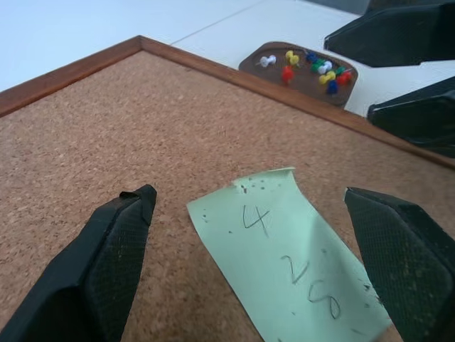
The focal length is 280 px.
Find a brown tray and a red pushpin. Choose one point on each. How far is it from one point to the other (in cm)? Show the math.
Brown tray: pixel (306, 81), depth ≈ 21.5 cm
Red pushpin: pixel (288, 74), depth ≈ 21.1 cm
Gap in the image plane ≈ 1.5 cm
Depth gap = 21.5 - 21.1 = 0.4 cm
Straight-line distance = sqrt(gap in the image plane^2 + depth gap^2) = sqrt(1.5^2 + 0.4^2) = 1.6 cm
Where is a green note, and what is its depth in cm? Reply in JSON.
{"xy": [302, 286], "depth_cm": 9.9}
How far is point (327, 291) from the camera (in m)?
0.10
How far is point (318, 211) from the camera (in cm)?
12.4
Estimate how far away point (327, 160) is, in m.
0.15
